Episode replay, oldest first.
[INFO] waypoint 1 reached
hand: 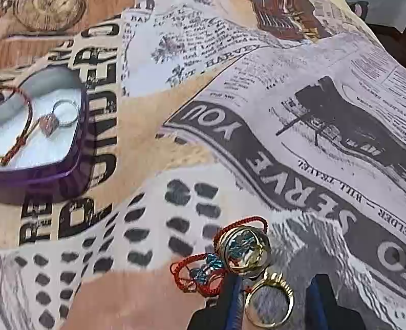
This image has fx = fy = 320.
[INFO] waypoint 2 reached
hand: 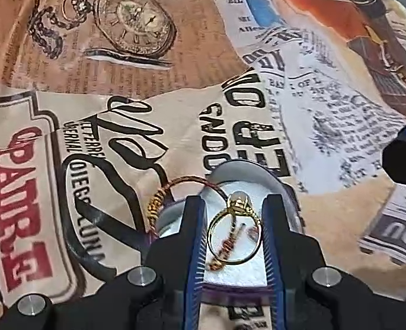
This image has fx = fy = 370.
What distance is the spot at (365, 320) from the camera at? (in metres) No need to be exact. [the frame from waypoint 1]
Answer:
0.10 m
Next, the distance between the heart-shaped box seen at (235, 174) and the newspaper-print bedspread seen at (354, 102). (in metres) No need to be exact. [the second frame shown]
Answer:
0.18 m
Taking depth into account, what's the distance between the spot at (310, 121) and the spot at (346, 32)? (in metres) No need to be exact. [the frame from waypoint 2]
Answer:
0.31 m
